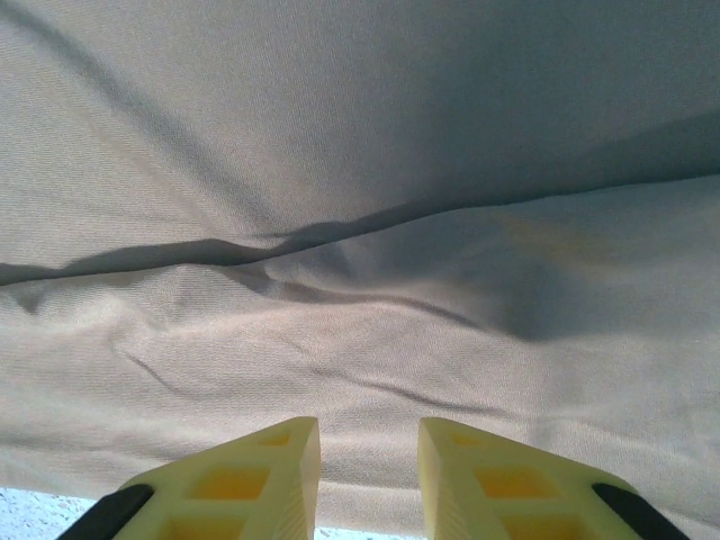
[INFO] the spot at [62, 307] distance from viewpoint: 5.5 inches
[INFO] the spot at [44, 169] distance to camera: 4.9 inches
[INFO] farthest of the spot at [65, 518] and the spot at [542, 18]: The spot at [65, 518]
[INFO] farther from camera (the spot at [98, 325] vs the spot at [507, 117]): The spot at [98, 325]
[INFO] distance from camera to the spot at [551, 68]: 3.4 inches
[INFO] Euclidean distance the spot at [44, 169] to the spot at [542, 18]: 5.2 inches
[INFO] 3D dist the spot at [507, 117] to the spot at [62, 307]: 5.6 inches
